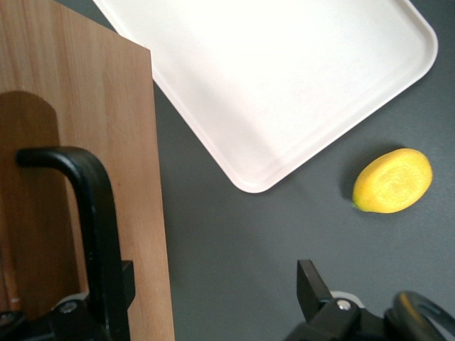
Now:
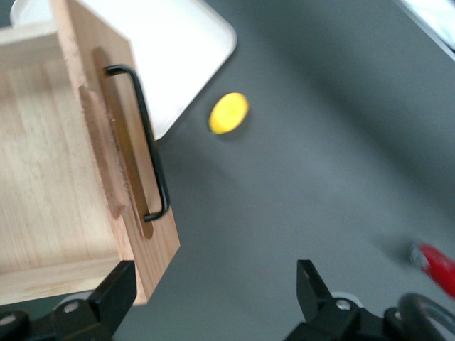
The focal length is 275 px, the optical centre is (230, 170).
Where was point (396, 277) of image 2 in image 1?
out of view
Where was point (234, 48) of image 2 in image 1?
[427, 68]
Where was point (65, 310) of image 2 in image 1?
on the gripper
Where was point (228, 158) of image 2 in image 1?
[364, 242]
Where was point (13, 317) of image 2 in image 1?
on the gripper
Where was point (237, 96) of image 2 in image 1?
[421, 156]
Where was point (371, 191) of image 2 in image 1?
out of view
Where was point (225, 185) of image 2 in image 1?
[348, 279]
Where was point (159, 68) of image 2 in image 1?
[286, 82]
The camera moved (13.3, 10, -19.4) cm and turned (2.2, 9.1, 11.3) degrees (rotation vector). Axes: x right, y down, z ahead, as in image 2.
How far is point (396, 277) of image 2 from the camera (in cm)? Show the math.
In image 1: out of view, so can't triangulate
Depth by eye ≈ 57.1 cm
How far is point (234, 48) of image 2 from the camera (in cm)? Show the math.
In image 1: (427, 68)
Lens distortion: small
With the camera's turn undone = (427, 68) rotated by (-2.2, -9.1, -11.3) degrees = (346, 59)
Shift in x = 346 - 234 = 112 px
Pixels from centre = 346 - 230 = 116 px
Depth = (focal length * move right - pixels from centre * move ahead) / shift = (275 * 13.3 - 116 * (-19.4)) / 112 = (3657.5 - (-2250.4)) / 112 = 5907.9 / 112 = 52.7 cm
